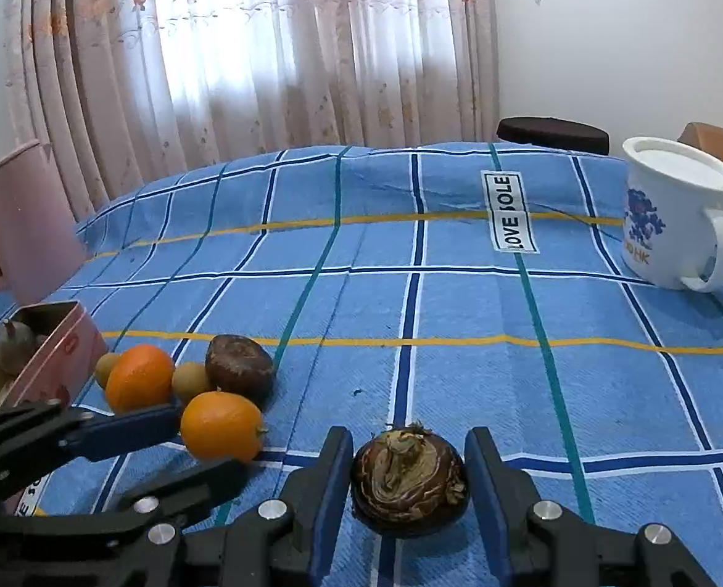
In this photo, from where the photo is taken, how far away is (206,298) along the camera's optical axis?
0.945ft

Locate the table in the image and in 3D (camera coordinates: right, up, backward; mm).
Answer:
(587, 409), at (105, -52, -148)

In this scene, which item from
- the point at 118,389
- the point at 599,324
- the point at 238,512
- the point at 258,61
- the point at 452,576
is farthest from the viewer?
the point at 258,61

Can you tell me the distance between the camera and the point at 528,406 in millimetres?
157

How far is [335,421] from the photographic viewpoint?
170 mm

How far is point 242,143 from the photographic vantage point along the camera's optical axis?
1220 millimetres

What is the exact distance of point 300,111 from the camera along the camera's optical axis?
132.3 centimetres

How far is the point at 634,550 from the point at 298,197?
37.5cm

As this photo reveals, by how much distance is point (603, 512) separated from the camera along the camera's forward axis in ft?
0.342

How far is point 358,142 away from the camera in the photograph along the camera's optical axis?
59.37 inches

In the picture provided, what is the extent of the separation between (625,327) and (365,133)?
5.029ft

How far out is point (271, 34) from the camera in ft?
3.661

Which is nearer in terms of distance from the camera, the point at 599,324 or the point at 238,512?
the point at 238,512

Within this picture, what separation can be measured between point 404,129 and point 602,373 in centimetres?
175.5

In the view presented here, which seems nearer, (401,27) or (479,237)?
(479,237)

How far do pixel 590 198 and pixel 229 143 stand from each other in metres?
1.217

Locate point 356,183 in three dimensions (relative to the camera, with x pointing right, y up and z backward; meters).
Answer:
(-0.006, 0.106, -0.355)

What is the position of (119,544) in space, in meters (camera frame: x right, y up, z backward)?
(-0.071, -0.066, -0.072)
